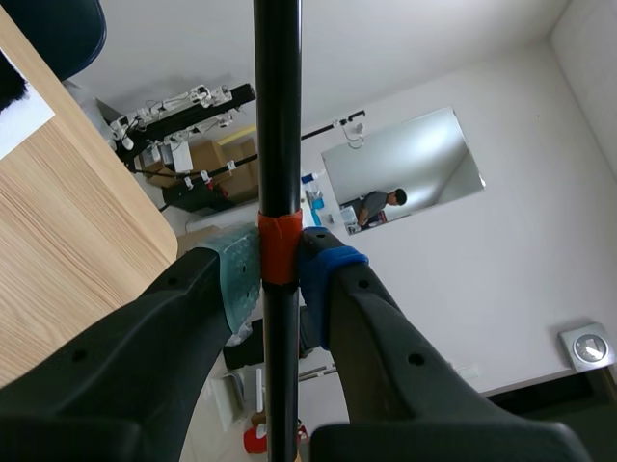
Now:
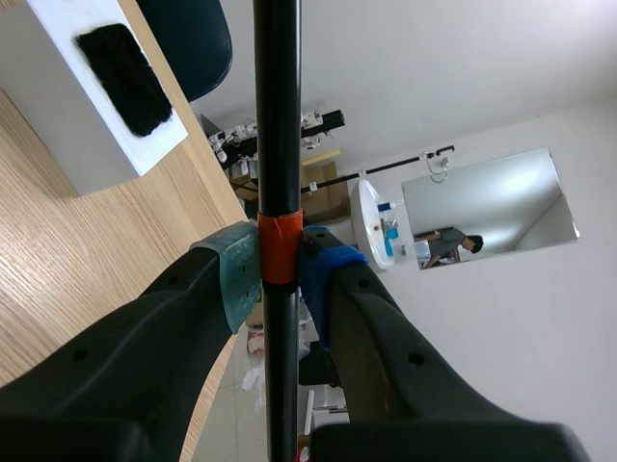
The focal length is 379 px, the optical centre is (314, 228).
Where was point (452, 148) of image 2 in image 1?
[363, 113]
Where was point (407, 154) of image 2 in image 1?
[322, 123]
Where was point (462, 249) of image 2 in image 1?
[388, 209]
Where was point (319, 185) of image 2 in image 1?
[237, 163]
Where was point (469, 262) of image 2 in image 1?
[395, 221]
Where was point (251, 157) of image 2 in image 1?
[161, 141]
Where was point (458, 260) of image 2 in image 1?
[385, 221]
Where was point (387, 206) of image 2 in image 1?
[309, 177]
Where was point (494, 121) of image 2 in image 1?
[401, 84]
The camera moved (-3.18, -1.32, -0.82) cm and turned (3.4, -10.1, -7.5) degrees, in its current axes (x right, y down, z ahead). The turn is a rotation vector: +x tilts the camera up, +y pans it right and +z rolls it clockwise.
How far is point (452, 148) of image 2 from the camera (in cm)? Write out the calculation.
In image 1: (363, 113)
Lens distortion: small
With the camera's turn undone = (363, 113) rotated by (-3.4, 10.1, 7.5) degrees = (446, 145)
Shift in x = 446 - 452 = -6 px, too small to triangulate
Depth by eye ≈ 175.1 cm
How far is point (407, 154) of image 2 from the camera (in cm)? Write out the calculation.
In image 1: (322, 123)
Lens distortion: small
With the camera's turn undone = (322, 123) rotated by (-3.4, 10.1, 7.5) degrees = (401, 151)
Shift in x = 401 - 407 = -6 px, too small to triangulate
Depth by eye ≈ 266.5 cm
